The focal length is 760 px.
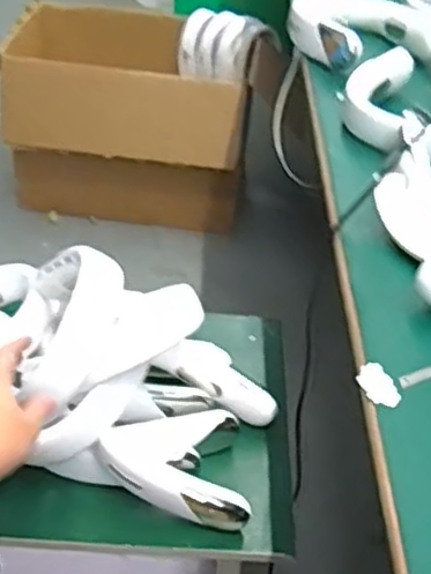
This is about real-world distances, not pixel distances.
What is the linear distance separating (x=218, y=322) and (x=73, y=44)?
157.4cm

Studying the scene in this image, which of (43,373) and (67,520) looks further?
(67,520)

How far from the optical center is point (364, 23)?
1275 millimetres

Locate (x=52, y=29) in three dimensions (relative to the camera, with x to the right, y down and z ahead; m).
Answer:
(-0.465, -0.726, 2.340)

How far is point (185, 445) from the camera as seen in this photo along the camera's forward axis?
82.5cm

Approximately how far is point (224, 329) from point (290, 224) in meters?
1.261

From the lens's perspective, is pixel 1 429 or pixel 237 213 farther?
pixel 237 213

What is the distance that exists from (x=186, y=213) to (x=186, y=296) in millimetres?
1485

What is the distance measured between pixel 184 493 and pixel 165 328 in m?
0.168

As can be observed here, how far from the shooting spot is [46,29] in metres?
2.329

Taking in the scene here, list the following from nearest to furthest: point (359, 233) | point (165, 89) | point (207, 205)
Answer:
point (359, 233) → point (165, 89) → point (207, 205)

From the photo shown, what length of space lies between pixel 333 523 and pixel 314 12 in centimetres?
79.4

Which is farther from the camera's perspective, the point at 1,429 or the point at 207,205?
the point at 207,205

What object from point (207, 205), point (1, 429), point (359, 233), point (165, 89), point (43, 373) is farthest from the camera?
point (207, 205)

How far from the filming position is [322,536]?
1109 mm

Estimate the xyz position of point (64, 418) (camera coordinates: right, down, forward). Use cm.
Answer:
(-14.7, 12.8, 73.6)

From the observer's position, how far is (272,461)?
33.88 inches

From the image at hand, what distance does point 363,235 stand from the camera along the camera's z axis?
0.774 metres

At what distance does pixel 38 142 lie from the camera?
83.28 inches

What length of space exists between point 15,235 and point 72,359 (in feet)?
5.381

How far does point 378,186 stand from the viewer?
0.770 m

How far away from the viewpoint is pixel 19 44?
89.69 inches

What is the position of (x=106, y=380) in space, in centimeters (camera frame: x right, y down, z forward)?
(-10.5, 9.1, 73.6)
